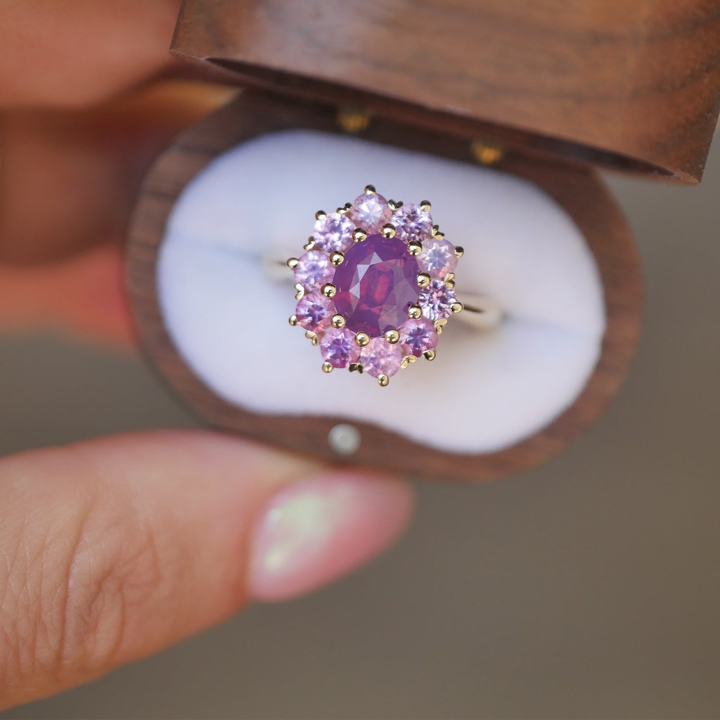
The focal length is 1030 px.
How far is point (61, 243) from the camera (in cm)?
12.7
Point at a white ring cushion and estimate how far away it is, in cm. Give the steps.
Pixel: (421, 393)
Opposite edges: (162, 245), (601, 339)
Size in pixels = √((601 - 162)² + (339 - 245)²) = 449 px
Real size ≈ 4.3 cm
Depth = focal length · real size / size in pixels = 1030 · 4.3 / 449 = 9.9 cm
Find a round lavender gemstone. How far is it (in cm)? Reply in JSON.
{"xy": [370, 212], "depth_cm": 8.7}
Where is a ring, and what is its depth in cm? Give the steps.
Pixel: (375, 286)
Opposite edges: (359, 372), (390, 201)
Size in pixels = √((390 - 359)² + (372 - 201)²) = 174 px
Real size ≈ 1.5 cm
Depth = focal length · real size / size in pixels = 1030 · 1.5 / 174 = 8.9 cm
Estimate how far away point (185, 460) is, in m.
0.106
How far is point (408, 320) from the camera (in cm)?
8.7
